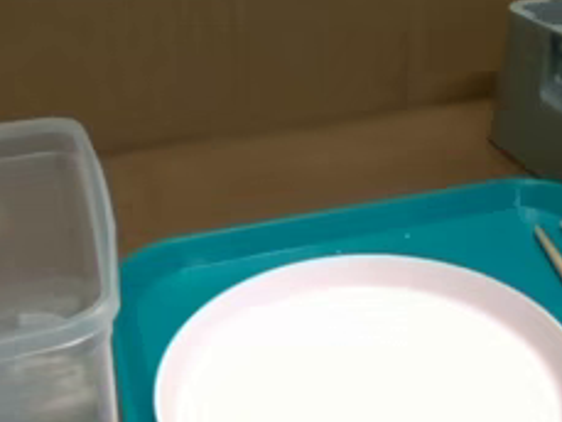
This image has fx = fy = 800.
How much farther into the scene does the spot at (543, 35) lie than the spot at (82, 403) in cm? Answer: 26.7
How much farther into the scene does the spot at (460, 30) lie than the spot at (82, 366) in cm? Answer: 40.4
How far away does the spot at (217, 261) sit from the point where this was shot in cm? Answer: 46.0
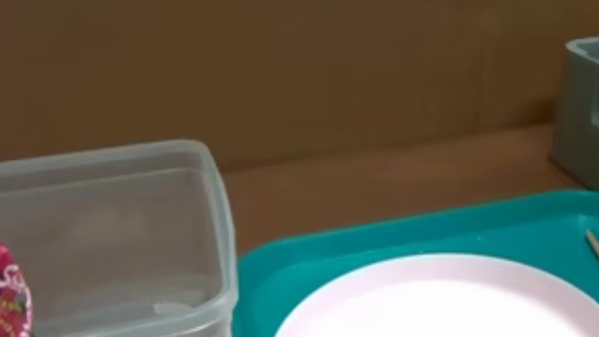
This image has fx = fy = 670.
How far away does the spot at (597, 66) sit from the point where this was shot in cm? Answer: 50.7
